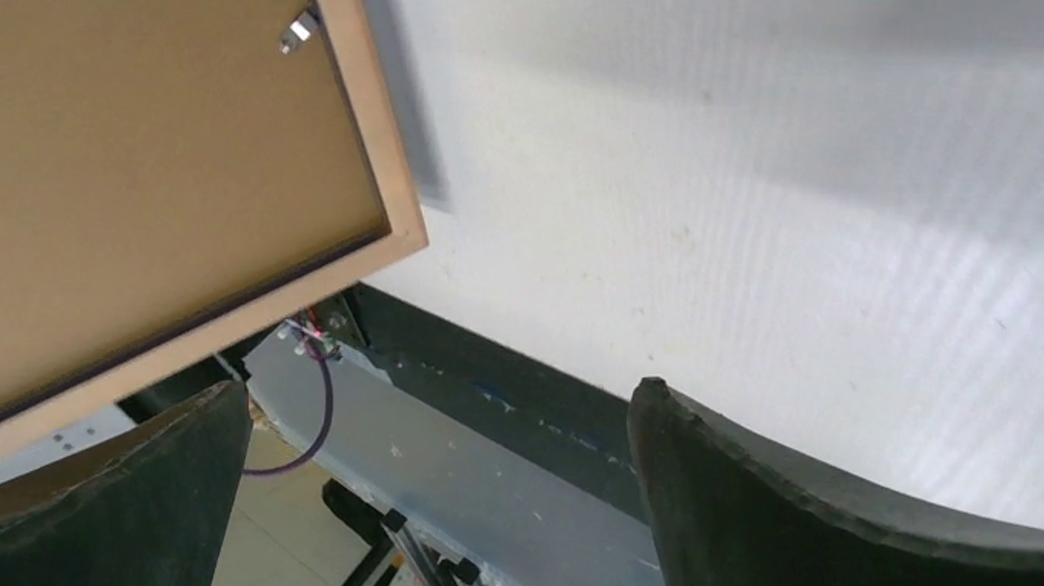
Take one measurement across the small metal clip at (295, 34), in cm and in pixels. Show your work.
True size ≈ 1.8 cm
Endpoints: (279, 51), (314, 16)
Apparent size = sqrt((314 - 279)^2 + (51 - 16)^2) = 49 px
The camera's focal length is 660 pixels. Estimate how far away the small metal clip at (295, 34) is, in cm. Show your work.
Distance from the camera = focal length * true size / apparent size = 660 * 1.8 / 49 = 24.2 cm
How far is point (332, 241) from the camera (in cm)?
27.3
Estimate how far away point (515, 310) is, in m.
0.339
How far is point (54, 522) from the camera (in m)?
0.074
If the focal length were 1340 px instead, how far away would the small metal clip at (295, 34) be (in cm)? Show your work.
Distance from the camera = focal length * true size / apparent size = 1340 * 1.8 / 49 = 49.2 cm
